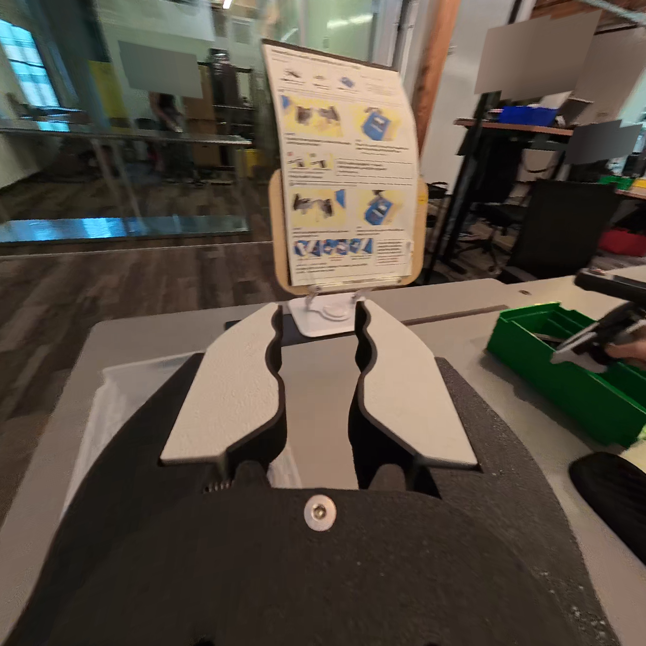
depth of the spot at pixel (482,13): 391.2 centimetres.
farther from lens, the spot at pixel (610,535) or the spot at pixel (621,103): The spot at pixel (621,103).
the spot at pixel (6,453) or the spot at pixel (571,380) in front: The spot at pixel (571,380).
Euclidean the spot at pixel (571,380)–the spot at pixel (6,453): 180.1 centimetres.
